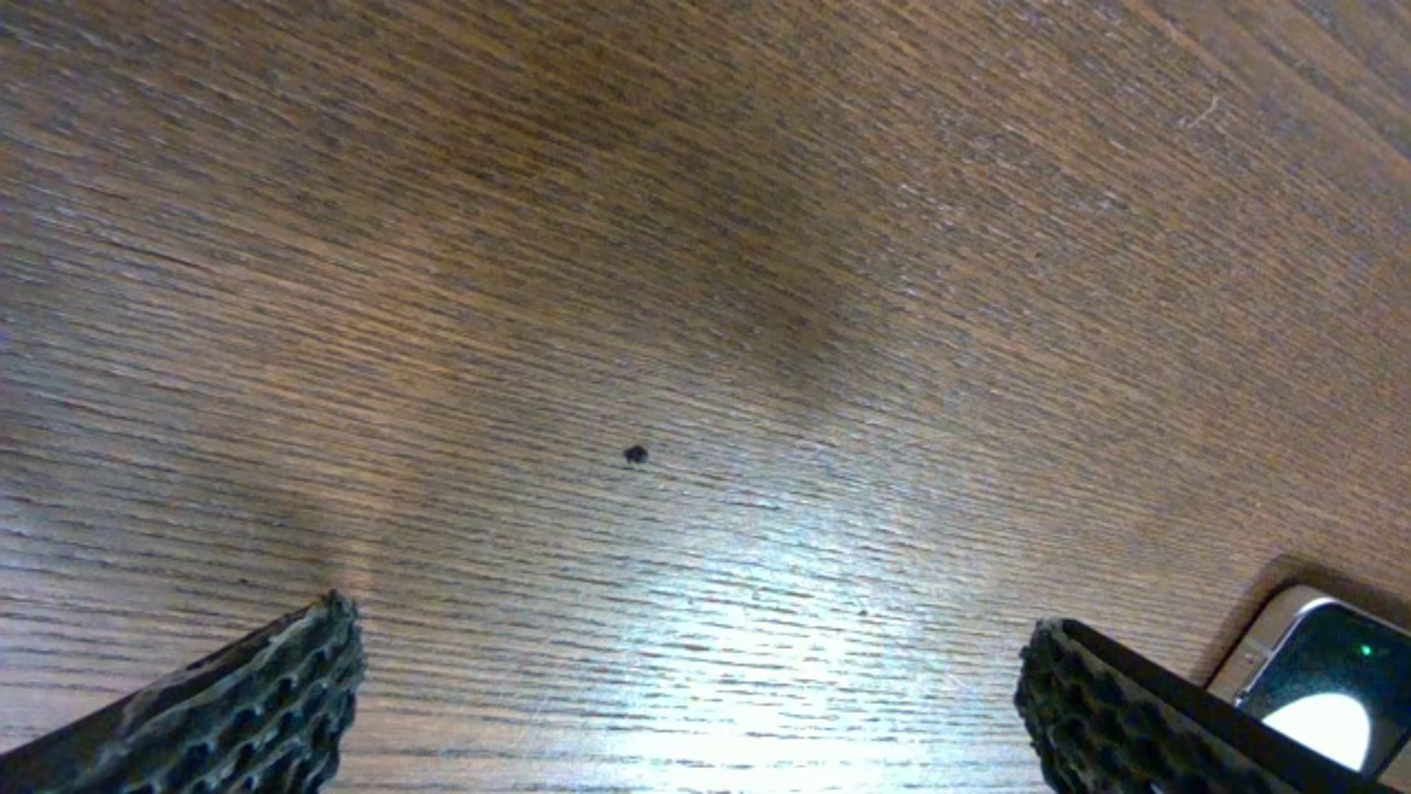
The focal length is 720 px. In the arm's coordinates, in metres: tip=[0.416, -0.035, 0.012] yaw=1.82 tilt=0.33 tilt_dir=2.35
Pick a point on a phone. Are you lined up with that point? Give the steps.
Phone: pixel (1315, 671)
Spot straight below the gripper: (661, 567)
Gap right in the picture ≈ 0.157 m
Gap up in the picture ≈ -0.049 m
Picture right, in the arm's axes = (cos(yaw), sin(yaw)) = (cos(1.82), sin(1.82)) = (-0.247, 0.969)
Picture up, in the arm's axes = (-sin(yaw), cos(yaw)) = (-0.969, -0.247)
Move = gap right × picture right + gap up × picture up = 0.157 × (-0.247, 0.969) + (-0.049) × (-0.969, -0.247) = (0.009, 0.164) m
Goal = tip + move = (0.416, -0.035) + (0.009, 0.164) = (0.425, 0.129) m
Distance to move = √(0.009² + 0.164²) = 0.164 m
Lined up (within 0.02 m)? 0.164 ≥ 0.02, so no
